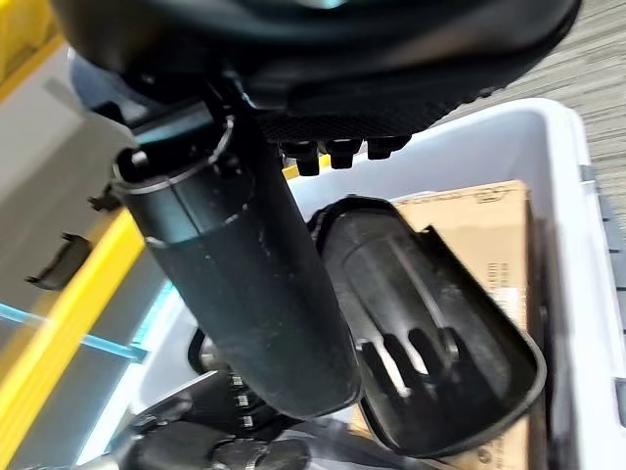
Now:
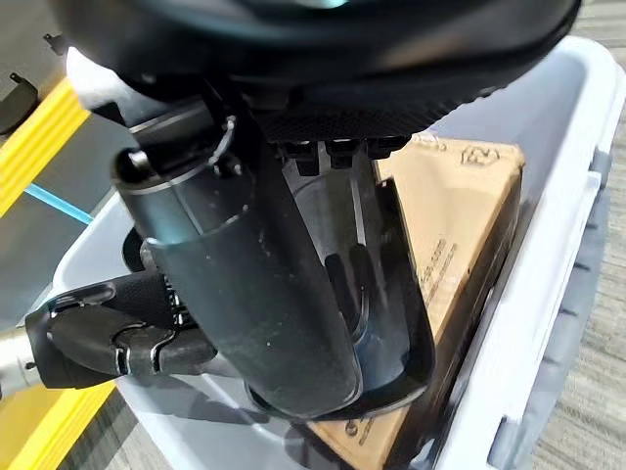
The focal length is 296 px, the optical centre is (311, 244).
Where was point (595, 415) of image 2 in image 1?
out of view
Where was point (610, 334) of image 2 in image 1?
out of view
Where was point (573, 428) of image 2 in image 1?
out of view
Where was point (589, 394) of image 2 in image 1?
out of view
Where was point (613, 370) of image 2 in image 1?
out of view
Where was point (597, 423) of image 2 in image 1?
out of view
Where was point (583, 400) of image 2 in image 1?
out of view
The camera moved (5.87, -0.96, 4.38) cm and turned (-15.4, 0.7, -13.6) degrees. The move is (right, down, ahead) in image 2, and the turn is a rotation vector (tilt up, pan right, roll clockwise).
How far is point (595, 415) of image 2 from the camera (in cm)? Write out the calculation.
Match in image 1: out of view, so can't triangulate
Depth by eye ≈ 45.0 cm
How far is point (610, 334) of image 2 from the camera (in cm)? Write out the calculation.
Match in image 1: out of view, so can't triangulate
Depth by eye ≈ 48.7 cm
